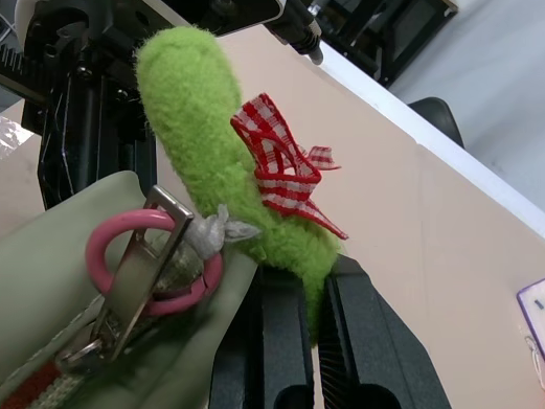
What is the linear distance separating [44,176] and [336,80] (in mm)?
604

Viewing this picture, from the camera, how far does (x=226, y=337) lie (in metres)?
0.068

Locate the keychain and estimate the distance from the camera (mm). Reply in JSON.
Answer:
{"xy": [208, 146], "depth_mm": 75}

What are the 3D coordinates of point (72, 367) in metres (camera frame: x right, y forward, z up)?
(-0.038, 0.077, -0.031)

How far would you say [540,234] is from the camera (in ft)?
2.538

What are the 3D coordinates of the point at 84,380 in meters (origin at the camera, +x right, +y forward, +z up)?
(-0.037, 0.079, -0.035)

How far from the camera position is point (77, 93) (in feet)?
0.397

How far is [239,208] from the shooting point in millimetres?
77

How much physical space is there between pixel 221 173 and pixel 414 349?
44 mm

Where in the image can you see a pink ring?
(98,251)

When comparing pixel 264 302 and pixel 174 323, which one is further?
pixel 174 323

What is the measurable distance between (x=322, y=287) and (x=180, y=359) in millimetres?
36

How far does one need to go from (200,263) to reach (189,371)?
0.084 ft

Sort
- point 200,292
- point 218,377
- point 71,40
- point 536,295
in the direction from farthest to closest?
point 536,295
point 71,40
point 200,292
point 218,377

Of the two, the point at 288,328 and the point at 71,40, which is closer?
the point at 288,328

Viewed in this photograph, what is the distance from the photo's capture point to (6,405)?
0.234 ft

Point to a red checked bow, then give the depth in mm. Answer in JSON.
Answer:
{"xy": [286, 168], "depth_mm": 80}

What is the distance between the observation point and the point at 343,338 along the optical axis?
67mm

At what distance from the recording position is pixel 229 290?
92 millimetres

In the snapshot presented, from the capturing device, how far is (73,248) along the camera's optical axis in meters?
0.087
